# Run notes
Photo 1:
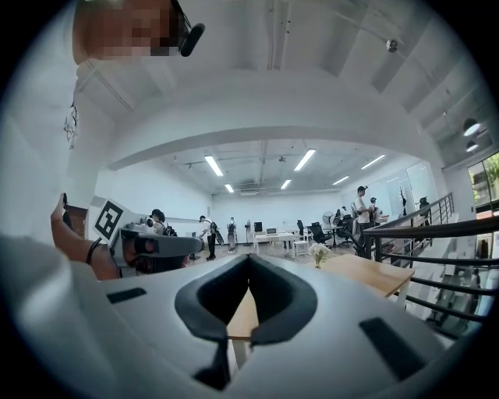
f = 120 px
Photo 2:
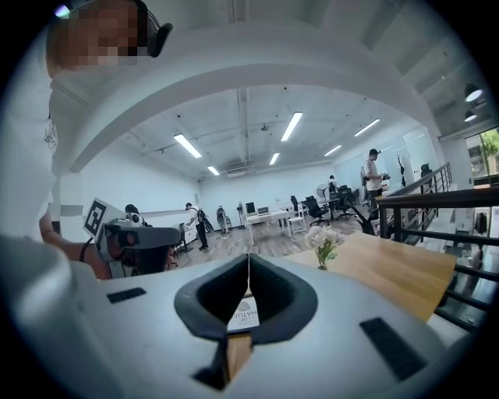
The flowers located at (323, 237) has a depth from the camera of 0.38 m.
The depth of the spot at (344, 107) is 2.55 m.
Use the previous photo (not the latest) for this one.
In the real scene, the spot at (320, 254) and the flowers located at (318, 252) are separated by 0.02 m, point to point.
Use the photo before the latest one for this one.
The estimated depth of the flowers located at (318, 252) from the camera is 0.68 m.
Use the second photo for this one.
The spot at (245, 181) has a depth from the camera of 5.46 m.
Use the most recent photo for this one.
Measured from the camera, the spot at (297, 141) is 4.66 m away.
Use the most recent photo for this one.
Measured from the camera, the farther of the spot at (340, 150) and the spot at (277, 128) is the spot at (340, 150).
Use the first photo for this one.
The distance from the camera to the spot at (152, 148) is 1.11 m.
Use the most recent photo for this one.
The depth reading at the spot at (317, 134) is 4.21 m.
